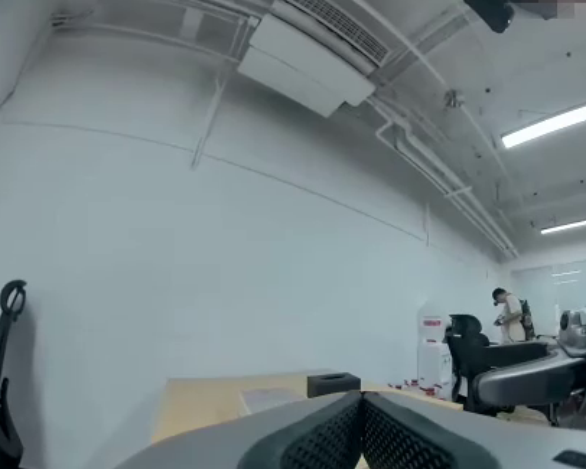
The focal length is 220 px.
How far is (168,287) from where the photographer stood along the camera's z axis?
118.7 centimetres

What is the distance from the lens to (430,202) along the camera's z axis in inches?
104.14

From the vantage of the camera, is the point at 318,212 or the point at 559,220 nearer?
the point at 318,212

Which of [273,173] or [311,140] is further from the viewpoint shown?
[311,140]

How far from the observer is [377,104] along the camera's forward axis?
5.444ft

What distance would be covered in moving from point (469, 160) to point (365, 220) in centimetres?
241.1

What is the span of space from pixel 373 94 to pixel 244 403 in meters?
2.159

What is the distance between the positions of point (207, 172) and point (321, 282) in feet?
3.553

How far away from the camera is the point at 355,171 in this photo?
2.115 m

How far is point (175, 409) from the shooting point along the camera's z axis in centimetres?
61.5

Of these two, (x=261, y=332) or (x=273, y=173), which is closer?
(x=261, y=332)

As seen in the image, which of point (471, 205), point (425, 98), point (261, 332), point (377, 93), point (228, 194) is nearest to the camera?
point (261, 332)

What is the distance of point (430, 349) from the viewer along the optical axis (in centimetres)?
163.3

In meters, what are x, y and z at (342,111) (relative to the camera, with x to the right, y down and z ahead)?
(0.473, -1.371, 2.311)

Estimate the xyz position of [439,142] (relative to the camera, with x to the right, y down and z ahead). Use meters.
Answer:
(1.637, -1.202, 2.196)

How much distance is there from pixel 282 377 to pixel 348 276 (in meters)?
0.927

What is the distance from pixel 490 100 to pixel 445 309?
2.679 m

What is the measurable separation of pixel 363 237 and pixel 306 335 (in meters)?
1.000

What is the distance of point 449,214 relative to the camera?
9.345ft

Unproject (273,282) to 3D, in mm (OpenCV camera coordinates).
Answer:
(-134, 306, 1437)

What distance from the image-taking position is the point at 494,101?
1.735 m

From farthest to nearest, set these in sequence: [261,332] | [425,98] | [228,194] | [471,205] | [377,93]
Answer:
[471,205]
[425,98]
[377,93]
[228,194]
[261,332]

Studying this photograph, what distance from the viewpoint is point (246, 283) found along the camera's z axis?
4.484ft
